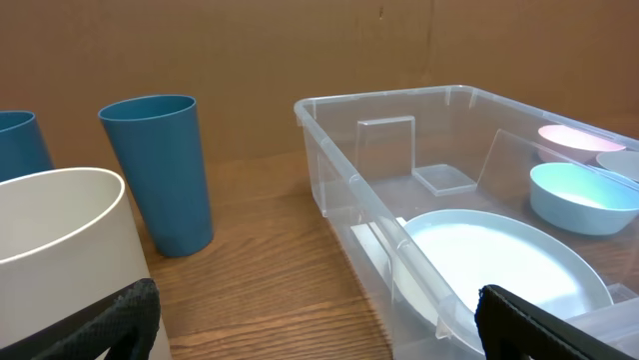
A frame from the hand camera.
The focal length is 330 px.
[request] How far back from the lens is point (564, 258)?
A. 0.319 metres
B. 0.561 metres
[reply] A. 0.319 metres
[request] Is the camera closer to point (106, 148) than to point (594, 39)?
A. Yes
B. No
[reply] A. Yes
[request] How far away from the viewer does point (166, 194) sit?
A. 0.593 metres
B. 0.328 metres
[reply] B. 0.328 metres
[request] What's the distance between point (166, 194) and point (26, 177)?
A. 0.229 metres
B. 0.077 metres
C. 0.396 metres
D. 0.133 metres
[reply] D. 0.133 metres
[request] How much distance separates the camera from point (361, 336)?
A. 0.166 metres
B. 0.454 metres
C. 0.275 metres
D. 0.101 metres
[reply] C. 0.275 metres
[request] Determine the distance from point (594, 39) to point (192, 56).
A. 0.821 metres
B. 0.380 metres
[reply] A. 0.821 metres
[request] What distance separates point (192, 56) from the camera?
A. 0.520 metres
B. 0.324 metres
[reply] A. 0.520 metres
